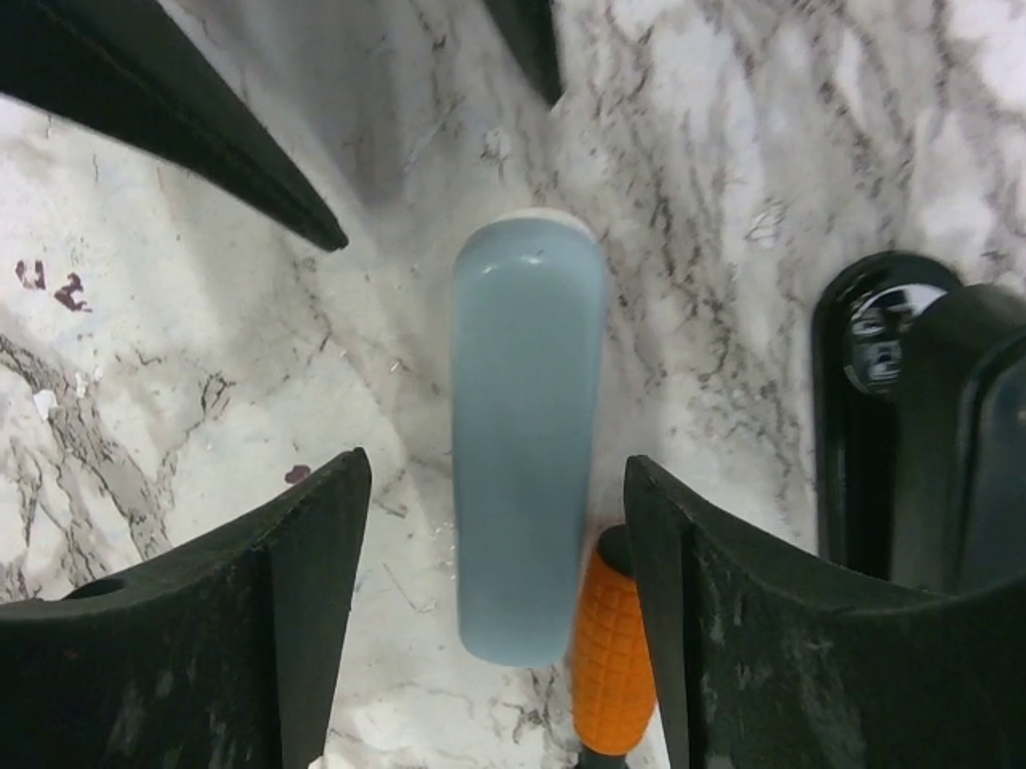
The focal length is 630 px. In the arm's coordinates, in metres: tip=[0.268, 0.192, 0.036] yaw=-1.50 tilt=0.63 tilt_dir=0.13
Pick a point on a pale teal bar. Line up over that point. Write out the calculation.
Pale teal bar: pixel (528, 431)
Where the gripper would land: (493, 471)
Error right in the picture ≈ 0.009 m
Error up in the picture ≈ 0.018 m
Picture right, in the arm's axes = (cos(yaw), sin(yaw)) = (cos(-1.50), sin(-1.50)) = (0.071, -0.997)
Picture up, in the arm's axes = (-sin(yaw), cos(yaw)) = (0.997, 0.071)
Move = error right * picture right + error up * picture up = 0.009 * (0.071, -0.997) + 0.018 * (0.997, 0.071) = (0.019, -0.008) m
New position = tip + move = (0.268, 0.192) + (0.019, -0.008) = (0.287, 0.184) m
Distance to move = sqrt(0.019^2 + (-0.008)^2) = 0.021 m
Lined up already (within 0.02 m)? 0.021 >= 0.02, so no
